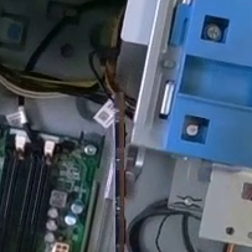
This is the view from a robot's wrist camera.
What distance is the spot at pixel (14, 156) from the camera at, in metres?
0.353 m
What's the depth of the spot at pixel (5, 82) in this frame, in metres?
0.354 m
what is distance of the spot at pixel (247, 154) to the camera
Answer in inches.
8.3 in
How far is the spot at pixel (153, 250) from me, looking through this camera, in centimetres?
37.7 cm
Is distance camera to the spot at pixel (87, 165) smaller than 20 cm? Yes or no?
no
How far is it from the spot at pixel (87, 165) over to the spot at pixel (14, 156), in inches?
2.1 in
